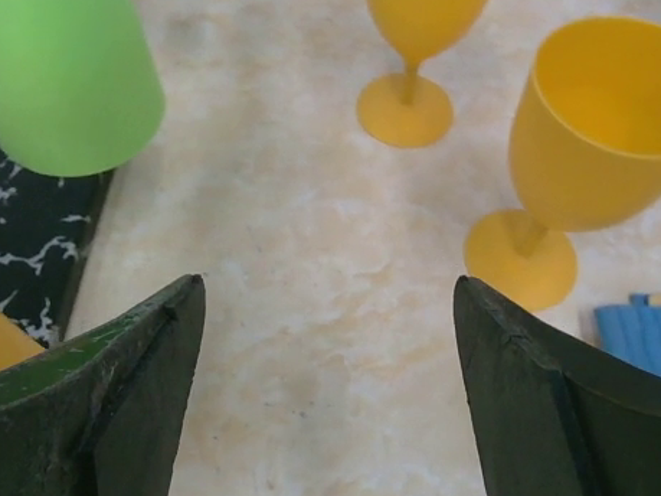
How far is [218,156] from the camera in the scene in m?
0.413

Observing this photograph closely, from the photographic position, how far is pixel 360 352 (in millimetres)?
346

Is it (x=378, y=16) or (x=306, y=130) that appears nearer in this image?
(x=378, y=16)

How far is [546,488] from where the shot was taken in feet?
0.289

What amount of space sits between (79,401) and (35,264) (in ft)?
1.016

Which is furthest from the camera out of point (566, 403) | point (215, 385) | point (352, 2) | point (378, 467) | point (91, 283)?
point (352, 2)

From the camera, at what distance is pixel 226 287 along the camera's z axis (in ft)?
1.198

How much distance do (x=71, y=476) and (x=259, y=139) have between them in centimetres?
36.1

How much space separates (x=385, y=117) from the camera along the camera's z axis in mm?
427

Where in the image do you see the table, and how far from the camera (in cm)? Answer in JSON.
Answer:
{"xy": [303, 225], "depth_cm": 38.6}

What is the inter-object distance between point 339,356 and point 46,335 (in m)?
0.170

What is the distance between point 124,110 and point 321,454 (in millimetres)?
208

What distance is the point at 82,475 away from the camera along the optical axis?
0.081 metres

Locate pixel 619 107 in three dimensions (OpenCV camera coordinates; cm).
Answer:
(14.9, -7.2, 28.2)

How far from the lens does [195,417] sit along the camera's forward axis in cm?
32.8

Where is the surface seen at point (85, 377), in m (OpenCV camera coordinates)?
(-0.036, 0.019, 0.085)

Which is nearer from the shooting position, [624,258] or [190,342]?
[190,342]

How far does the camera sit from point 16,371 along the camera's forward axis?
0.089 m
